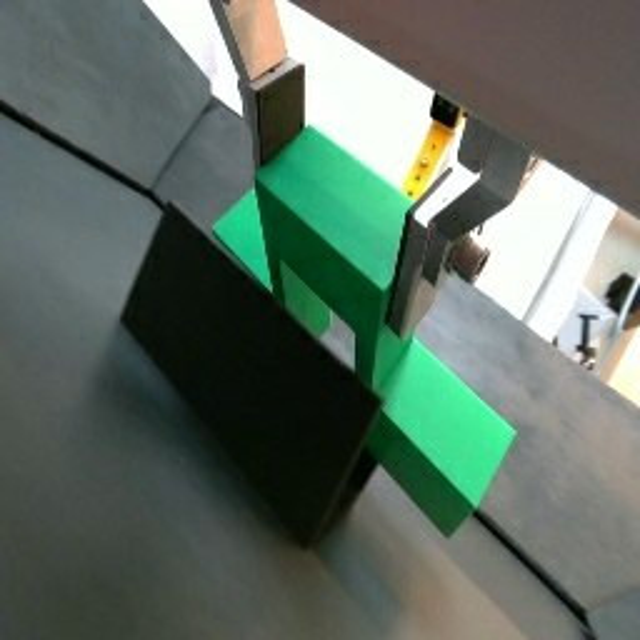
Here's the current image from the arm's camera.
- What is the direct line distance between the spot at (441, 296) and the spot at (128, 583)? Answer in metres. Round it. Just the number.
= 0.42
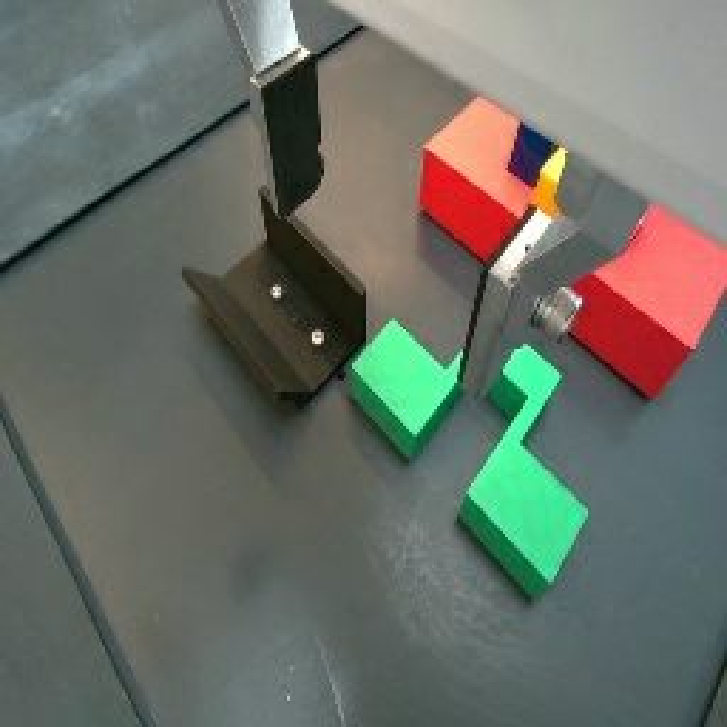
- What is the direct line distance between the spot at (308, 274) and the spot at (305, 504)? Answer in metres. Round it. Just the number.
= 0.14
